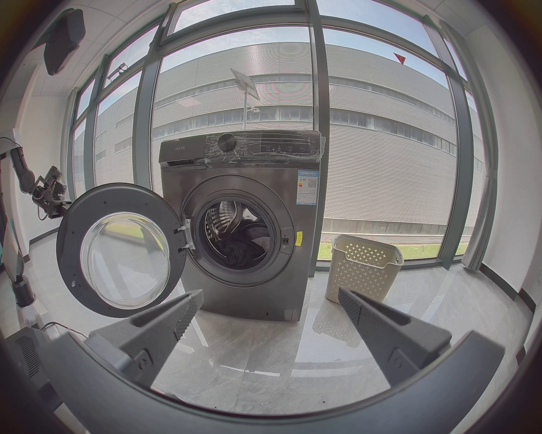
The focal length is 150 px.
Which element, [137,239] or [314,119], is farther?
[314,119]

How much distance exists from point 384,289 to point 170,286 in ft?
3.238

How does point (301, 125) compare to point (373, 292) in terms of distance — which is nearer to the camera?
point (373, 292)

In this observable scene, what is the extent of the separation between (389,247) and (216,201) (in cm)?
96.1

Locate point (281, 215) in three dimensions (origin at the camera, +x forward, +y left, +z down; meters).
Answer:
(0.501, -0.037, -0.004)

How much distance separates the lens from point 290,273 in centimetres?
55.6

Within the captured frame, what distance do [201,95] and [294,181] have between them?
3.800 ft

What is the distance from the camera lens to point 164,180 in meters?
0.494

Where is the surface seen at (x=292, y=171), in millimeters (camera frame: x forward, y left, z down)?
(451, -70, -142)

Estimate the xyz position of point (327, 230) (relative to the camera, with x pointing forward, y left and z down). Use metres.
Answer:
(1.054, -0.426, 0.104)

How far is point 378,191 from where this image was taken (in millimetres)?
930

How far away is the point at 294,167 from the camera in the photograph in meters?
0.446

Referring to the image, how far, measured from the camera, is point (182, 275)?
615mm

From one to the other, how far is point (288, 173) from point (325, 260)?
35.70 inches

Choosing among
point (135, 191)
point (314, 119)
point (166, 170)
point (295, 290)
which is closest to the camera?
point (135, 191)

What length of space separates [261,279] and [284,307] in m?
0.197

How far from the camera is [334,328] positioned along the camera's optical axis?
603 millimetres

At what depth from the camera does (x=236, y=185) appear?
483 mm

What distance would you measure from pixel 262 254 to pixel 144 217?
0.466 m

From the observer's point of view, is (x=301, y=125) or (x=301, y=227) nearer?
(x=301, y=227)

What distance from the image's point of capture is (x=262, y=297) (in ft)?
1.978

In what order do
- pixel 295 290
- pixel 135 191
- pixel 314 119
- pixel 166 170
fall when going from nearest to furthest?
pixel 135 191 < pixel 166 170 < pixel 295 290 < pixel 314 119

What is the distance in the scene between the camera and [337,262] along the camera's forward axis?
0.718 meters
